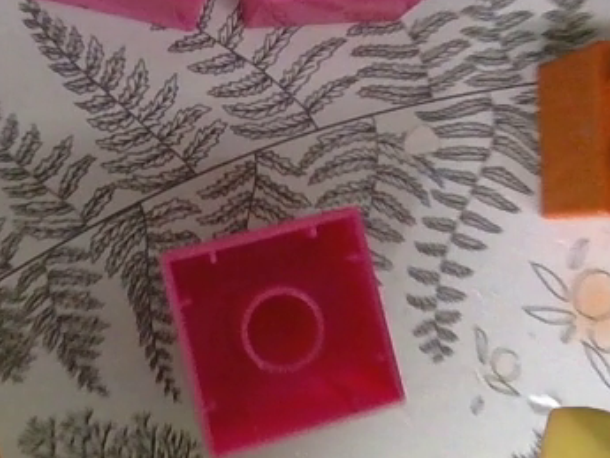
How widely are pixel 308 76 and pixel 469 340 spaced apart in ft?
0.198

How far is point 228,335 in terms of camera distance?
0.349ft

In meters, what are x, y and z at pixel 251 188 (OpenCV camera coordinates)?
(-0.010, -0.008, 0.128)

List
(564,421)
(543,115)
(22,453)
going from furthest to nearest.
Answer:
(543,115)
(22,453)
(564,421)

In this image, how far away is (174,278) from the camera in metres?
0.102

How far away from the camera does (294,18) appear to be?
0.125 meters

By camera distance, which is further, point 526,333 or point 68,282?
point 526,333

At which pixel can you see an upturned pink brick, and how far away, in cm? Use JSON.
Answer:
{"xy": [285, 329], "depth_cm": 10.9}

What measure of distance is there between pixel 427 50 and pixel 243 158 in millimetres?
43

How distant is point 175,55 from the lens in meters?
0.125

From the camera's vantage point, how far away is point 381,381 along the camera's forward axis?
0.361ft

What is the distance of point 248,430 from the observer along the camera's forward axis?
0.105 metres

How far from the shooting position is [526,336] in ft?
0.464

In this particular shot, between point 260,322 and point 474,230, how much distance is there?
0.053 meters

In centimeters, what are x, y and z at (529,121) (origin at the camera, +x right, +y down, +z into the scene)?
(4.6, -2.2, 14.3)

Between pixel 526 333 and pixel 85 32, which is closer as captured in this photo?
pixel 85 32

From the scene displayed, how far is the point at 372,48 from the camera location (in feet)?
0.442

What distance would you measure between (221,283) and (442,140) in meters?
0.057
